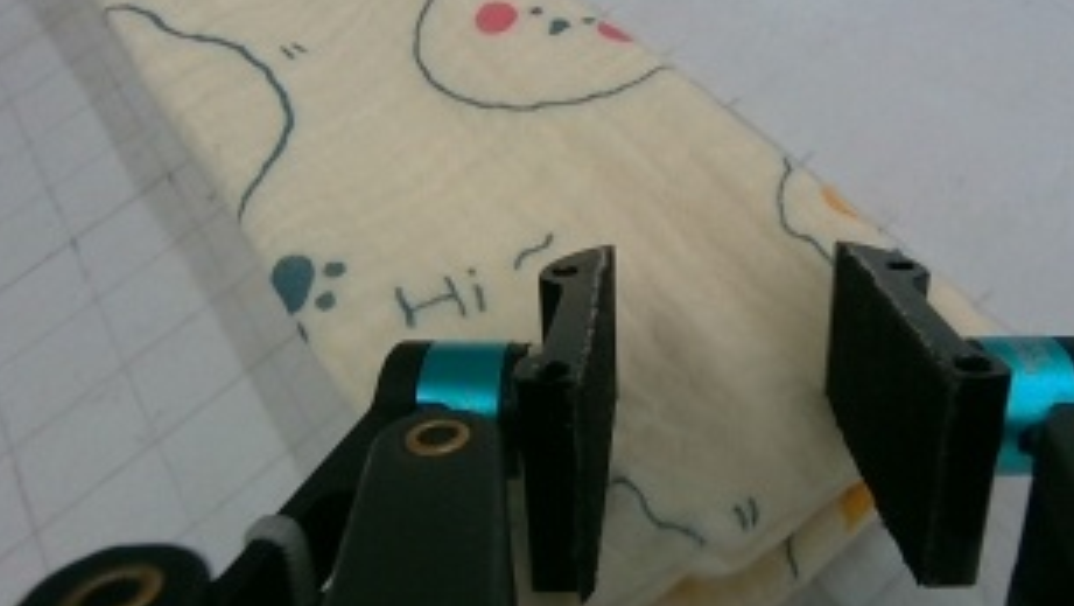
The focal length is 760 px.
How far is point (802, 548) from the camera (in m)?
0.091
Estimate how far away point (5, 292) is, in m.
0.157
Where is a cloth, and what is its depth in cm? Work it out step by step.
Pixel: (439, 131)
Edges: (292, 309), (645, 51)
Apparent size = √((645 − 292)² + (309 − 51)²) = 437 px
Actual size ≈ 7.1 cm
Distance = focal length × actual size ÷ apparent size = 760 × 7.1 ÷ 437 = 12.3 cm
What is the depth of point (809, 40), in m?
0.150
